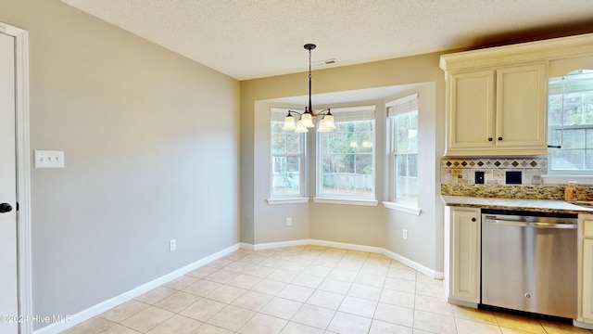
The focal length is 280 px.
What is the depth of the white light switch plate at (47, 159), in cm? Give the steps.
Edge pixels: (34, 159), (64, 159)
True size ≈ 22.3 cm
Size in the image = 64 - 34 = 30 px
Depth = focal length × true size / size in the image = 280 × 22.3 / 30 = 208.1 cm
